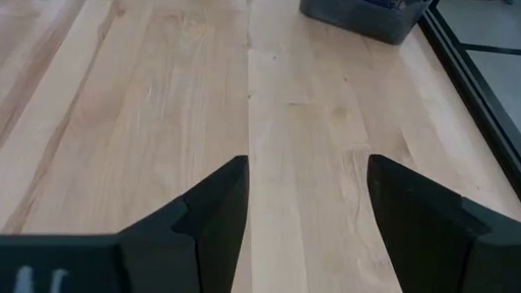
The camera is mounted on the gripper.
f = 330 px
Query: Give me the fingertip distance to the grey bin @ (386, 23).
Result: Approx. 0.428 m
